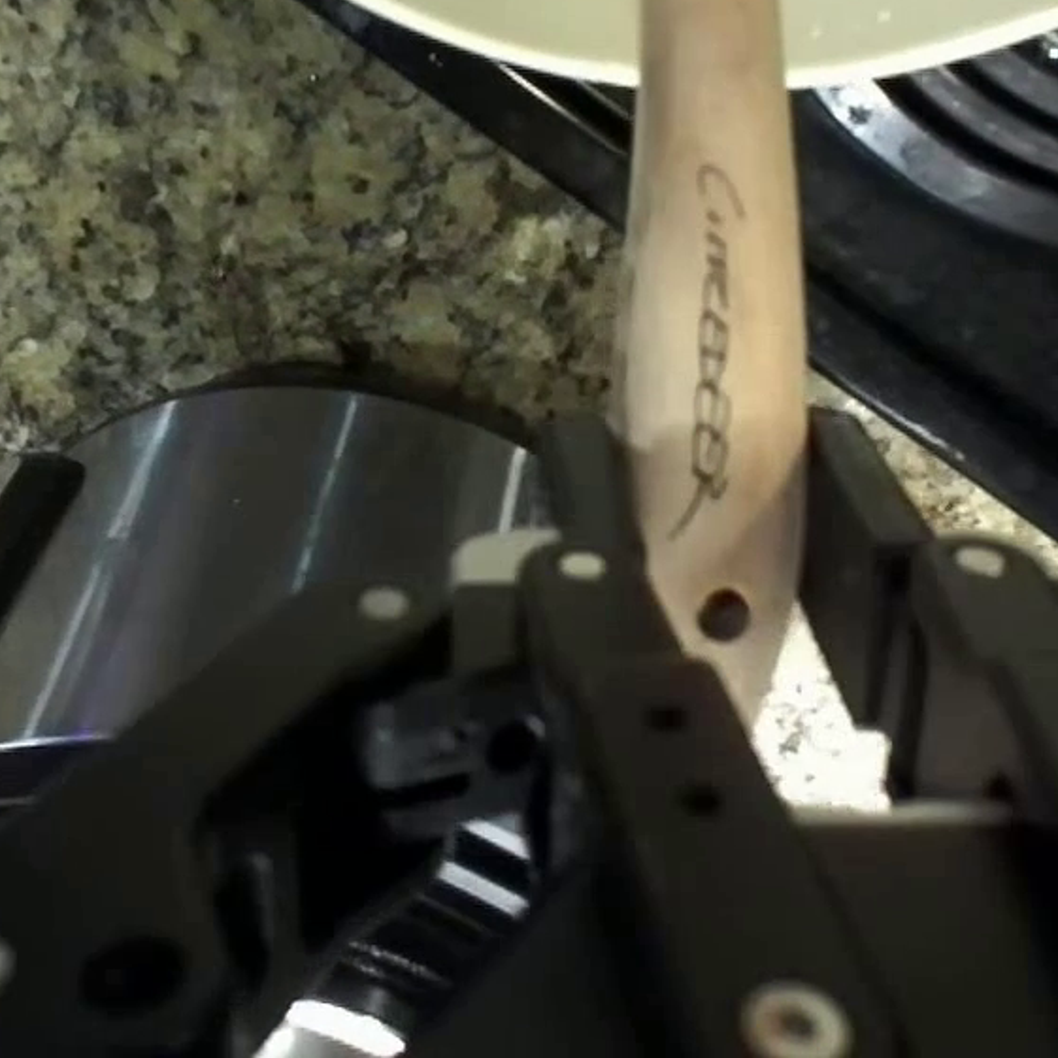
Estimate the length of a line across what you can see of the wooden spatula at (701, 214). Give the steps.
Real span ≈ 2.0 cm
Edges: (628, 214), (800, 214)
Span in pixels = 800 - 628 = 172 px
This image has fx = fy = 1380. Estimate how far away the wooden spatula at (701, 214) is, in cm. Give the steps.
Distance = focal length * real span / span in pixels = 1380 * 2.0 / 172 = 16.0 cm
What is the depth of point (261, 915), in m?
0.100
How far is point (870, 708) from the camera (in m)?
0.142
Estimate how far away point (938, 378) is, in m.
0.347
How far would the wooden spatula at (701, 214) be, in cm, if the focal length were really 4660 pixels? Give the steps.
Distance = focal length * real span / span in pixels = 4660 * 2.0 / 172 = 54.2 cm
